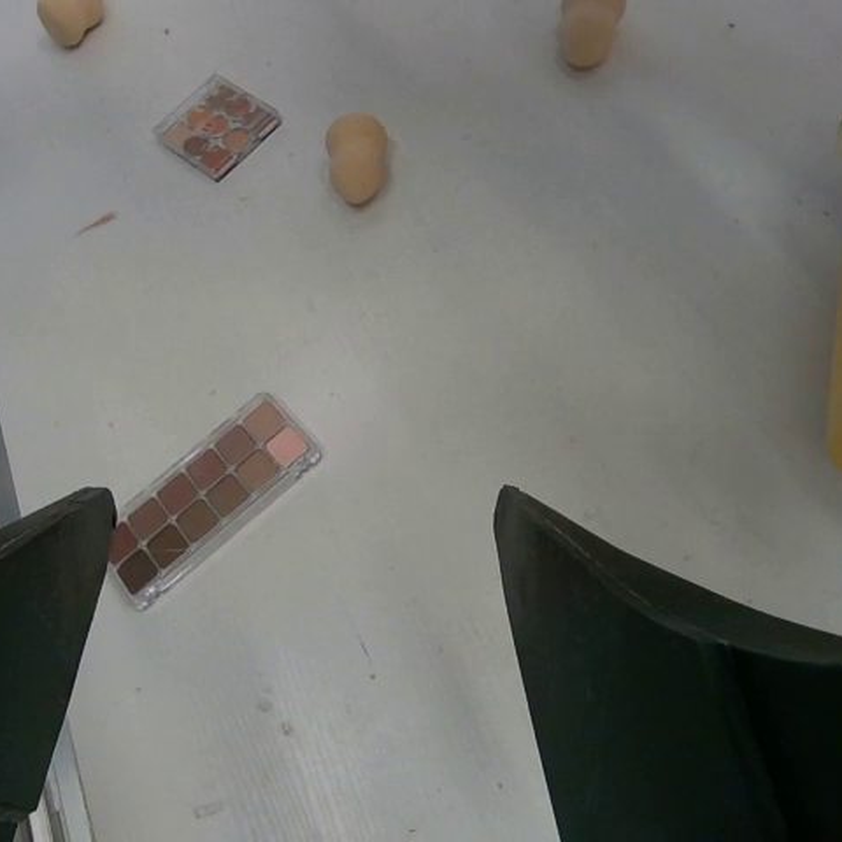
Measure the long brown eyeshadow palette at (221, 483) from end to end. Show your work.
True span: about 13.1 cm
Opposite edges: (114, 575), (296, 421)
Apparent span = sqrt((296 - 114)^2 + (575 - 421)^2) = 238 px
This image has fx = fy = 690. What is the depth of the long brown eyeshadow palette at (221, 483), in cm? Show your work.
Depth = focal length * true span / apparent span = 690 * 13.1 / 238 = 38.0 cm
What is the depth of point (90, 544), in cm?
13.7
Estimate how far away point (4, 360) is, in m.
0.454
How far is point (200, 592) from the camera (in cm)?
36.4
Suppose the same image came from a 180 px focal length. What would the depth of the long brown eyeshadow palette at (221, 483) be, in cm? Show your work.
Depth = focal length * true span / apparent span = 180 * 13.1 / 238 = 9.9 cm
